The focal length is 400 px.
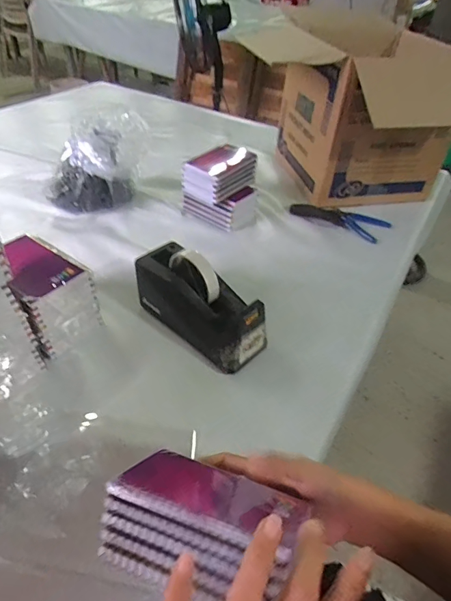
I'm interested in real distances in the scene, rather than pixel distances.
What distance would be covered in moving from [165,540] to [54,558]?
0.178m

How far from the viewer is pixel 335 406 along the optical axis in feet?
1.719

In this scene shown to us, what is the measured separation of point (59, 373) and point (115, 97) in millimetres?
1144

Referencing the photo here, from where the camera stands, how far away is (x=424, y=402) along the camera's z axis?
1.444 m

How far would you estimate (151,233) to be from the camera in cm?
79.7

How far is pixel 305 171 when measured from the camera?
34.91 inches

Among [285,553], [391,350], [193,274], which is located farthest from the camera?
[391,350]

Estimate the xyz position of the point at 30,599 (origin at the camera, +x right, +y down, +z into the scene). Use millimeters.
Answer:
(-171, 262, 352)

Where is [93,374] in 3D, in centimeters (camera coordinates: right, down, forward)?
(-17.9, 10.0, 54.3)

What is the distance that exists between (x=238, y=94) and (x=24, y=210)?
192.5cm

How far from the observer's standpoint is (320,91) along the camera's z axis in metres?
0.783

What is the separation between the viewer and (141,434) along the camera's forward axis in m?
0.478

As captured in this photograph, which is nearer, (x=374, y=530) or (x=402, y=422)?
(x=374, y=530)

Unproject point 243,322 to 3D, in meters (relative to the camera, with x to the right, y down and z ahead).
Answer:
(0.023, 0.027, 0.501)

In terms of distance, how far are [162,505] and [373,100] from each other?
1.661 metres

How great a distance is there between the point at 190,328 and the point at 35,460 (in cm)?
23.9

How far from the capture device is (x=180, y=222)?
2.675 ft

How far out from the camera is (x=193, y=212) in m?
0.819

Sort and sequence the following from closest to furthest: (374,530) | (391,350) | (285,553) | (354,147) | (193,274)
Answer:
(285,553) < (374,530) < (193,274) < (354,147) < (391,350)

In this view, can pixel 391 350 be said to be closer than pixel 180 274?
No

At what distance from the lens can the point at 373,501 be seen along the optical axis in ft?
1.110

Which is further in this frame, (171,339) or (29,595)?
(171,339)

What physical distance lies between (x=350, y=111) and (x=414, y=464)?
42.54 inches
